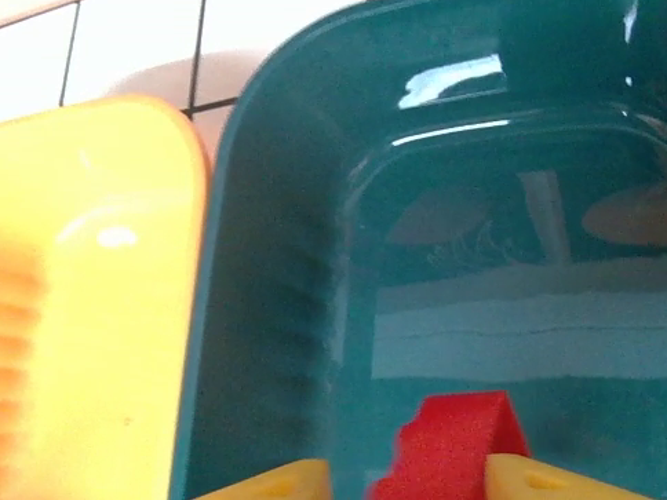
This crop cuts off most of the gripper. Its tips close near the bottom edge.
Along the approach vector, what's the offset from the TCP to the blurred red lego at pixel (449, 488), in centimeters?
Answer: 0.5 cm or so.
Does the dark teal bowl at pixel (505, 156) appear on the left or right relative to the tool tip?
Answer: That's right.
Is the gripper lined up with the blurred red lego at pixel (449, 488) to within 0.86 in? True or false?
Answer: true
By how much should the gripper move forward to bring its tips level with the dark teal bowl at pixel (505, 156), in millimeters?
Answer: That'd be 139 mm.
